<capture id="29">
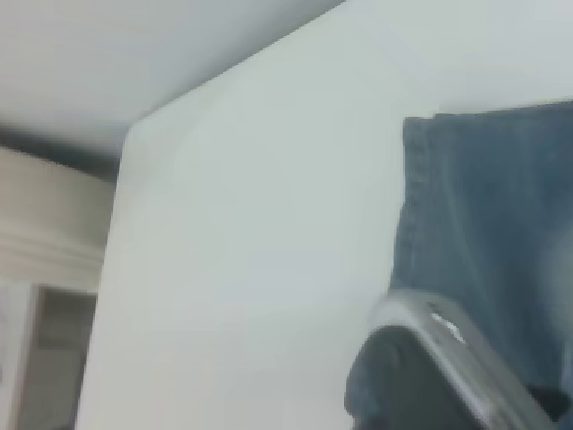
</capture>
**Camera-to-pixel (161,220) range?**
Estimated at 88.3 cm.

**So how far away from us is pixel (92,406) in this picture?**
Estimated at 95.8 cm.

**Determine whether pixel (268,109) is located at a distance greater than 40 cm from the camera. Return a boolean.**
true

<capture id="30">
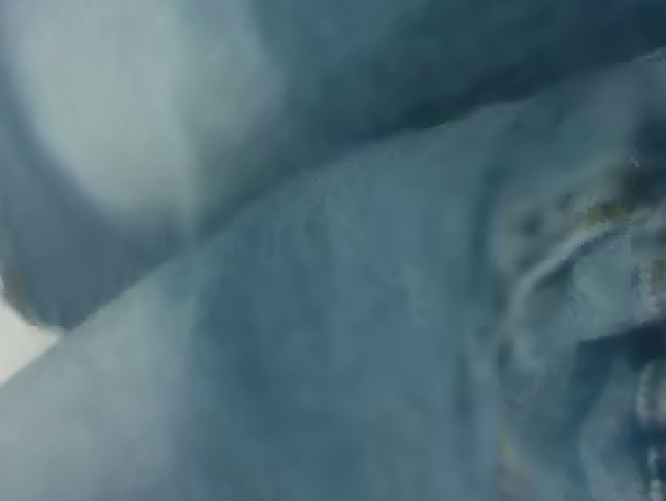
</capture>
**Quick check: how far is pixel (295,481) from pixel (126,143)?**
I'd say 19.7 cm.

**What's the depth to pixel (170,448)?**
About 25.1 cm.

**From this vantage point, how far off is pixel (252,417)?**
About 23.1 cm from the camera.

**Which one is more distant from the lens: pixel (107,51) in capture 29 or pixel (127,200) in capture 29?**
Pixel (127,200) in capture 29 is further away.

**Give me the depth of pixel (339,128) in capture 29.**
62.1 cm from the camera.

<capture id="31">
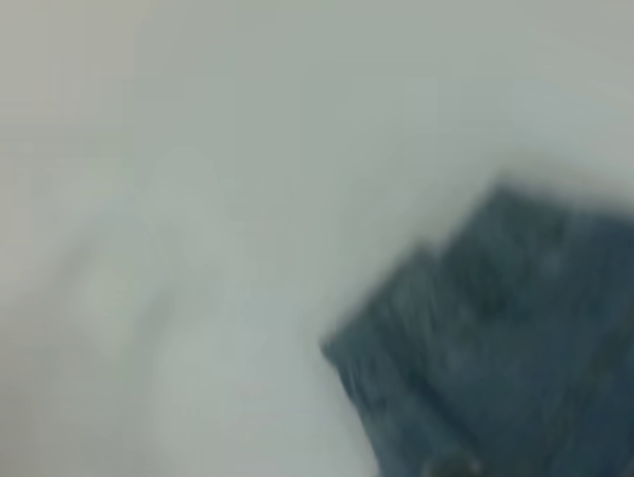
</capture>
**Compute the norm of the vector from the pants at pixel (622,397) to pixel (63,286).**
The distance is about 31.5 cm.

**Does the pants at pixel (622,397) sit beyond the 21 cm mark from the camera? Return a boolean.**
true

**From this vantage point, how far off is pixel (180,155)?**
Close to 56.5 cm.

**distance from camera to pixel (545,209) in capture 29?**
42.2 cm, roughly.

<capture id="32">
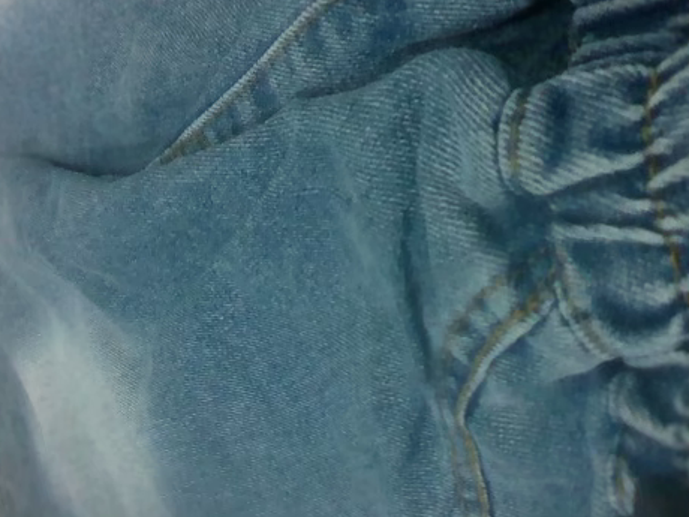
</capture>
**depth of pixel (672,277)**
13.6 cm or so.

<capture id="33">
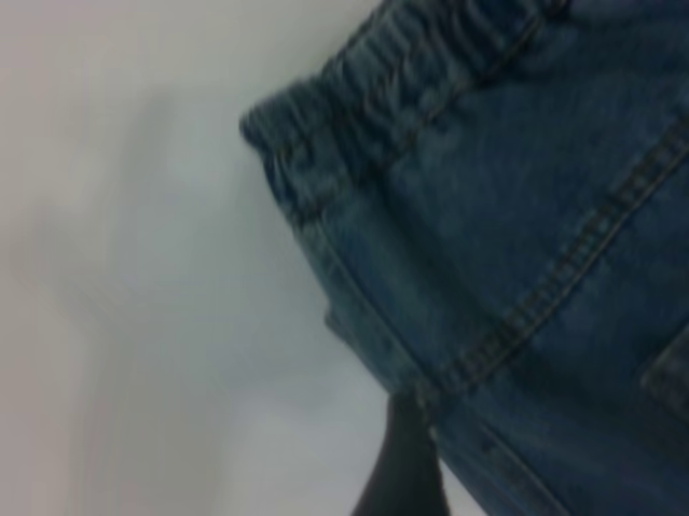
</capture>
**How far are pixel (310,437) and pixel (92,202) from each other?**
About 14.0 cm, straight-line.

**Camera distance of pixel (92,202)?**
Depth: 29.1 cm.

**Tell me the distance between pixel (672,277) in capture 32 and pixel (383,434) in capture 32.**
Close to 8.8 cm.

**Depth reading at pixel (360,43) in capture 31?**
I'd say 56.1 cm.

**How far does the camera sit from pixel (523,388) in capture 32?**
Pixel (523,388) in capture 32 sits about 16.5 cm away.

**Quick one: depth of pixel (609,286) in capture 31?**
That's 50.0 cm.

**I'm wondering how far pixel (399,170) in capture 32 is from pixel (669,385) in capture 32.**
Looks like 6.8 cm.

